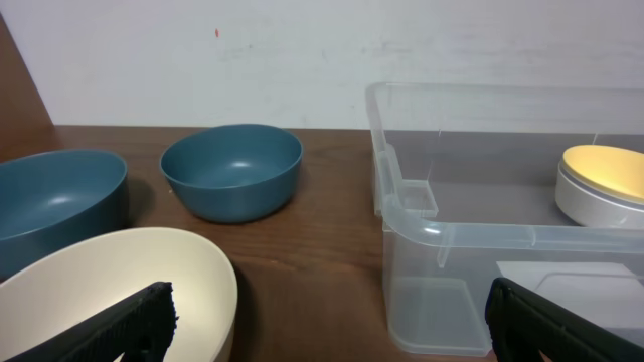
> For the blue bowl near x=231, y=165 to end up at the container near x=473, y=141, does it shift right or left?
A. right
B. left
A.
> With the yellow bowl near x=607, y=166 as reference, pick right or left: where is the container near x=473, y=141 in the image?
A. left
B. right
A.
> Would a 35 cm advance of the gripper leave its fingertips short of the spot where they're even with the yellow bowl near x=607, y=166?
A. Yes
B. No
B.
